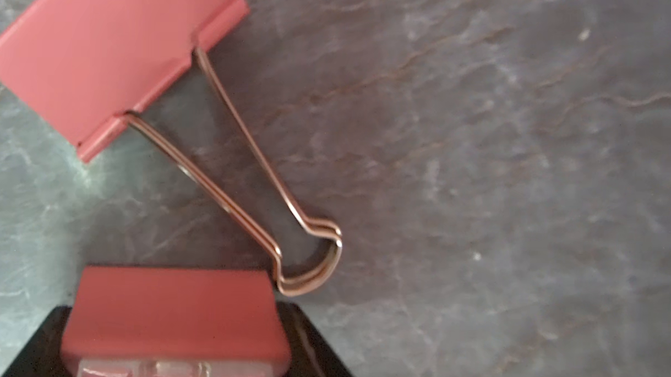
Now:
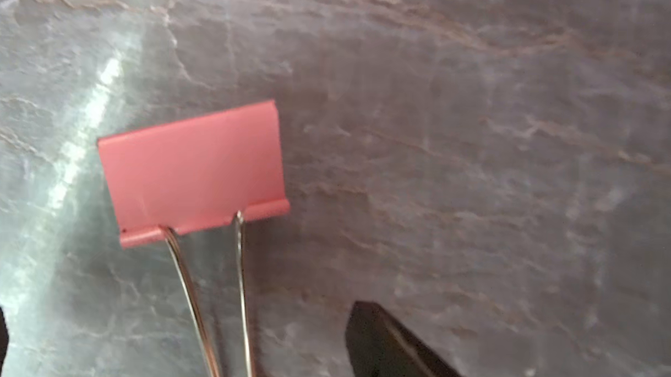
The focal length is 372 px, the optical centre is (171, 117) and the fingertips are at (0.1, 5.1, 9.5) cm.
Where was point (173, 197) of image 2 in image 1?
[109, 73]
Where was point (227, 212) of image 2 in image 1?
[181, 55]
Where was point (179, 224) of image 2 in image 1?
[135, 100]
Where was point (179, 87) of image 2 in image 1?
out of view
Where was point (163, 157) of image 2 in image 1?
[64, 31]
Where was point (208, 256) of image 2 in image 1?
[194, 120]
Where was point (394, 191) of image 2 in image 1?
out of view
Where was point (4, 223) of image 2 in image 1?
out of view
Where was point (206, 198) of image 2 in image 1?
[147, 52]
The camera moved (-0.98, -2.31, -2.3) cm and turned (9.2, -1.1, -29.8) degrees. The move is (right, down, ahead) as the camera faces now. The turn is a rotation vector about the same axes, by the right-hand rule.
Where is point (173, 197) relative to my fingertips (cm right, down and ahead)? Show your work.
Same point in image 1: (109, 73)
Lens distortion: small
With the camera's turn undone = (109, 73) rotated by (-9.2, 1.1, 29.8) degrees = (131, 108)
Disparity in y = 108 - 197 = -89 px
Pixels from centre = 108 - 117 = -9 px
Depth = (focal length · move down - pixels from centre · move ahead) / disparity = (372 · (-2.31) - (-9) · (-2.3)) / (-89) = (-859.32 - 20.7) / (-89) = -880.02 / (-89) = 9.9 cm
Right of the camera = (x - centre x) · depth / focal length = (173 - 171) · 9.9 / 372 = 0.1 cm
Down from the camera = (y - centre y) · depth / focal length = (197 - 117) · 9.9 / 372 = 2.1 cm
From the fingertips = (right, down, depth) - fingertips = (0.1, 2.1, 9.9) - (0.1, 5.1, 9.5) = (0.0, -3.0, 0.4) cm
Would the fingertips close on that exact spot? no
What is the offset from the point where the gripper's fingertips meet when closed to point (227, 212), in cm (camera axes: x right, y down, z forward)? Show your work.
Same point in image 1: (181, 55)
Lens distortion: small, but non-square pixels can throw off triangulation
Estimated depth ≈ 10.9 cm
Right of the camera ≈ 1.6 cm
Down from the camera ≈ 2.6 cm
From the fingertips = (right, down, depth) - fingertips = (1.6, 2.6, 10.9) - (0.1, 5.1, 9.5) = (1.5, -2.5, 1.4) cm
Would the fingertips close on that exact spot? no
